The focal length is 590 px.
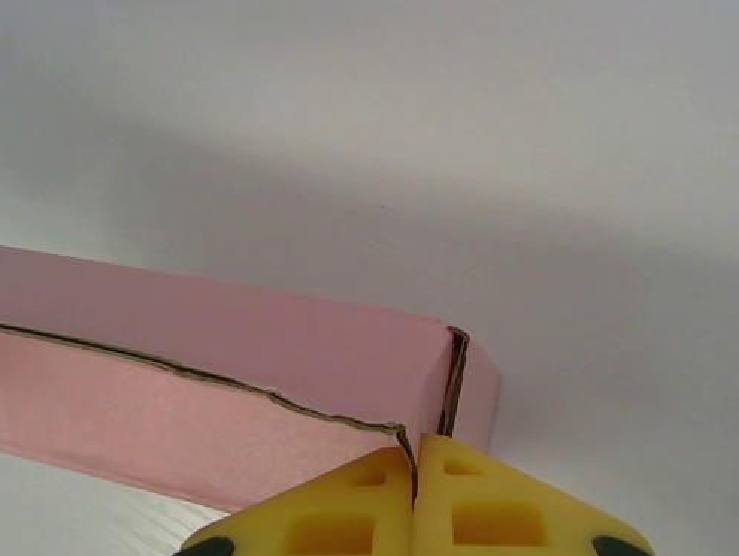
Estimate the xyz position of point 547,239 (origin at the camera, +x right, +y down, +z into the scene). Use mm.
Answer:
(65, -14, 209)

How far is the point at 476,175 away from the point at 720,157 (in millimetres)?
87

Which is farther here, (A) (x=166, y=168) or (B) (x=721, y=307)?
(A) (x=166, y=168)

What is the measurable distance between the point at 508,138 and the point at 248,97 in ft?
0.398

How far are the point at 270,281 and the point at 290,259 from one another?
12mm

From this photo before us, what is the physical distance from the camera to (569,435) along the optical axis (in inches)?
7.54

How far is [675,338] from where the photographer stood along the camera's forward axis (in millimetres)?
188

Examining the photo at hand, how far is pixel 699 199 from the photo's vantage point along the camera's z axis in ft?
0.640

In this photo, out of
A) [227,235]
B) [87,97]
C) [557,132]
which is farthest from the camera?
[87,97]

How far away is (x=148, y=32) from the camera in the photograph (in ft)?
0.980

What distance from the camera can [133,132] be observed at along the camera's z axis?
284 millimetres

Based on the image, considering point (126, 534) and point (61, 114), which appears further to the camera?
point (61, 114)

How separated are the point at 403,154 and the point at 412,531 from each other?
0.187 meters

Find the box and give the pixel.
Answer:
(150,344)

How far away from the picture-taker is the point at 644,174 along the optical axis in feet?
0.667

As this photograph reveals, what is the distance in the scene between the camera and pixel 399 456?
87mm

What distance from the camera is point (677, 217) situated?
0.644ft

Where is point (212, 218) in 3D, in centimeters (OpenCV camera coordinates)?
(-6.8, -2.6, 25.7)
